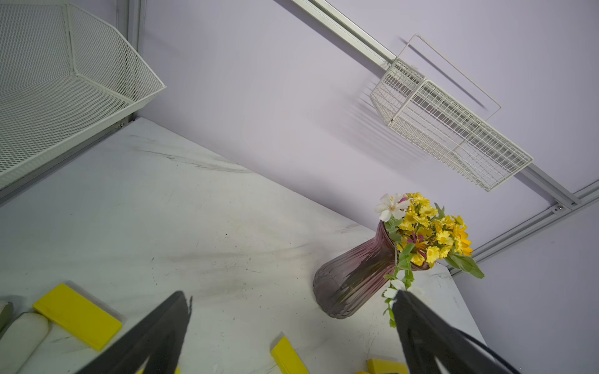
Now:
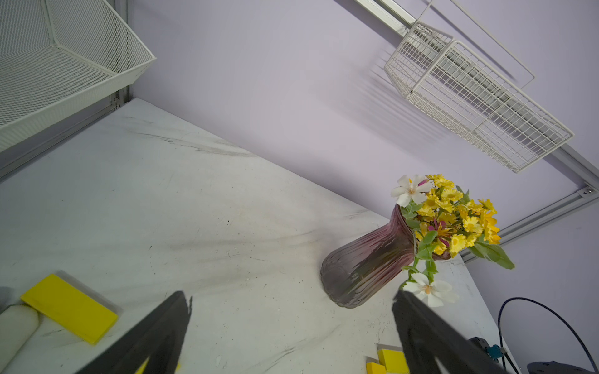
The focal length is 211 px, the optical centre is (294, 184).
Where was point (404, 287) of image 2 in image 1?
[389, 291]
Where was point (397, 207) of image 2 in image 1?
[381, 222]
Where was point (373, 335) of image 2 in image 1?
[363, 345]
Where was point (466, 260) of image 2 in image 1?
[453, 274]
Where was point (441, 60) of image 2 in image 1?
[419, 91]
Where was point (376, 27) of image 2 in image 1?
[362, 61]
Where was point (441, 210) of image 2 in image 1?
[419, 225]
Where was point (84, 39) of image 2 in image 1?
[101, 69]
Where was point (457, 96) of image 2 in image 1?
[435, 121]
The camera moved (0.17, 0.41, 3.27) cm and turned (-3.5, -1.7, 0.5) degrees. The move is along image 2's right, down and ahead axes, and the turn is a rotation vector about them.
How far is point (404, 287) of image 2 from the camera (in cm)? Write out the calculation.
Same point in image 1: (389, 291)
Lens distortion: small, but non-square pixels can throw off triangulation
Depth ≈ 22.5 cm
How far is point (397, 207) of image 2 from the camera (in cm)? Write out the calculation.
Same point in image 1: (381, 222)
Lens distortion: small
Corrected for the turn = (381, 222) rotated by (3.5, 1.7, -0.5) degrees = (388, 208)
Shift in x = 388 - 397 = -9 px, too small to triangulate
Depth ≈ 30.7 cm
